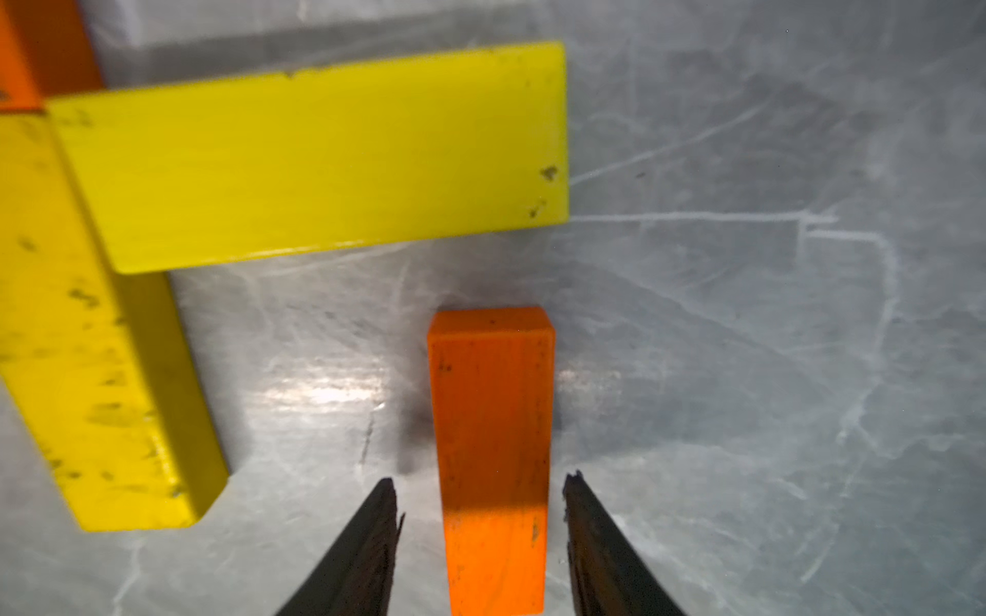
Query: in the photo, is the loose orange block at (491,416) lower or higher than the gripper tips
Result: higher
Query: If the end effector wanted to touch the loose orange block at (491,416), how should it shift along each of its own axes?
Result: right by 0.1 cm, then up by 2.8 cm, then back by 0.1 cm
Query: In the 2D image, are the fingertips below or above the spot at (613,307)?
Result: below
